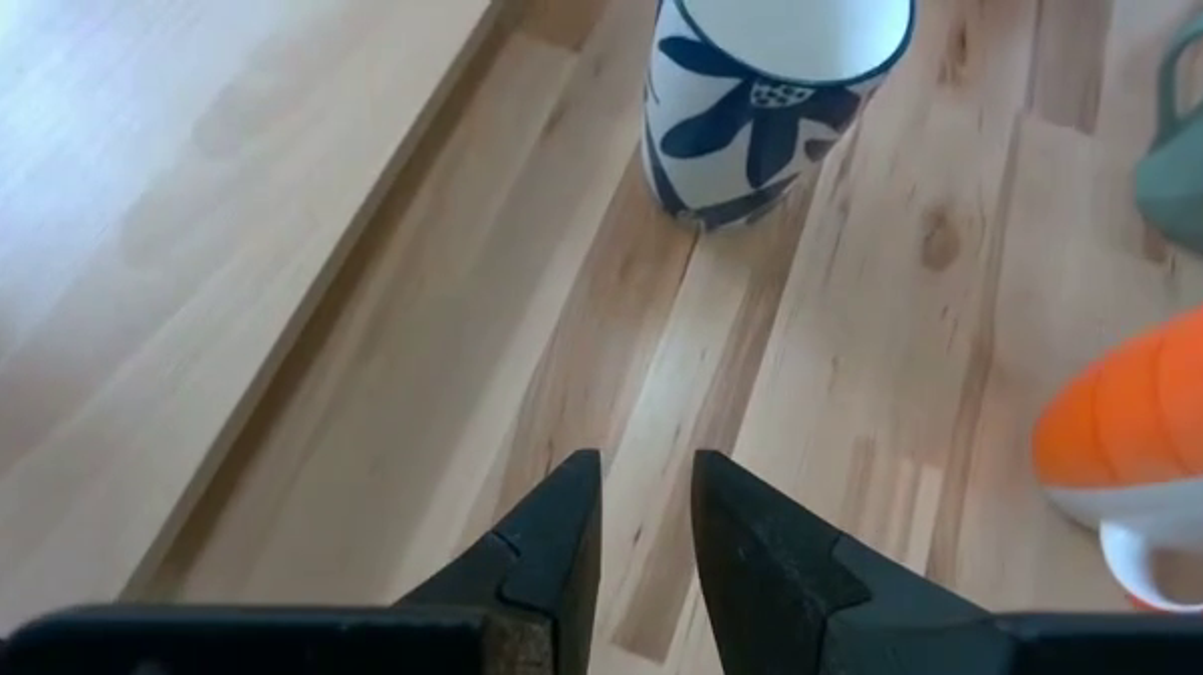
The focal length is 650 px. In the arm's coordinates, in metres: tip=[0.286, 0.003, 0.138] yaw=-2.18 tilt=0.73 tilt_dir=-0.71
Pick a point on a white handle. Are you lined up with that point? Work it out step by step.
White handle: at (1127, 551)
Where the gripper would land if lowered vertically: (588, 562)
Error right in the picture ≈ 0.191 m
Error up in the picture ≈ 0.001 m
Picture right, in the arm's axes = (cos(yaw), sin(yaw)) = (cos(-2.18), sin(-2.18)) = (-0.572, -0.820)
Picture up, in the arm's axes = (-sin(yaw), cos(yaw)) = (0.820, -0.572)
Move = error right × picture right + error up × picture up = 0.191 × (-0.572, -0.820) + 0.001 × (0.820, -0.572) = (-0.108, -0.157) m
Goal = tip + move = (0.286, 0.003) + (-0.108, -0.157) = (0.178, -0.154) m
Distance to move = √((-0.108)² + (-0.157)²) = 0.191 m
Lined up (within 0.02 m)? 0.191 ≥ 0.02, so no
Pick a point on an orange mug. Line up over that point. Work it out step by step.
Orange mug: at (1133, 438)
Where the gripper would land if lowered vertically: (588, 562)
Error right in the picture ≈ 0.179 m
Error up in the picture ≈ 0.035 m
Picture right, in the arm's axes = (cos(yaw), sin(yaw)) = (cos(-2.18), sin(-2.18)) = (-0.572, -0.820)
Picture up, in the arm's axes = (-sin(yaw), cos(yaw)) = (0.820, -0.572)
Move = error right × picture right + error up × picture up = 0.179 × (-0.572, -0.820) + 0.035 × (0.820, -0.572) = (-0.074, -0.167) m
Goal = tip + move = (0.286, 0.003) + (-0.074, -0.167) = (0.212, -0.164) m
Distance to move = √((-0.074)² + (-0.167)²) = 0.183 m
Lined up before moving (within 0.02 m)? 0.183 ≥ 0.02, so no
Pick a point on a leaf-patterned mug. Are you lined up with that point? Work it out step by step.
Leaf-patterned mug: at (766, 67)
Where the gripper would land if lowered vertically: (588, 562)
Error right in the picture ≈ 0.045 m
Error up in the picture ≈ 0.135 m
Picture right, in the arm's axes = (cos(yaw), sin(yaw)) = (cos(-2.18), sin(-2.18)) = (-0.572, -0.820)
Picture up, in the arm's axes = (-sin(yaw), cos(yaw)) = (0.820, -0.572)
Move = error right × picture right + error up × picture up = 0.045 × (-0.572, -0.820) + 0.135 × (0.820, -0.572) = (0.085, -0.114) m
Goal = tip + move = (0.286, 0.003) + (0.085, -0.114) = (0.371, -0.111) m
Distance to move = √(0.085² + (-0.114)²) = 0.142 m
Lined up (within 0.02 m)? 0.142 ≥ 0.02, so no
